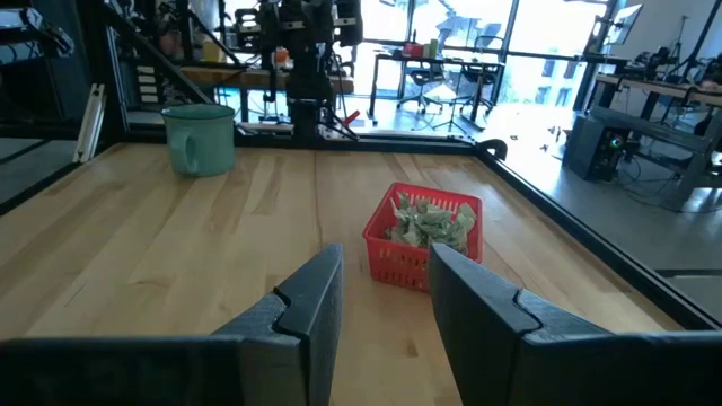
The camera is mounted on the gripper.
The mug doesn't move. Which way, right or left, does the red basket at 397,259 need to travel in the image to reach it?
left

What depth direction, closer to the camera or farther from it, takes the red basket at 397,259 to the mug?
farther

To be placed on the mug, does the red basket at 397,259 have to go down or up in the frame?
up

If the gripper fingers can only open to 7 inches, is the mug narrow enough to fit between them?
yes

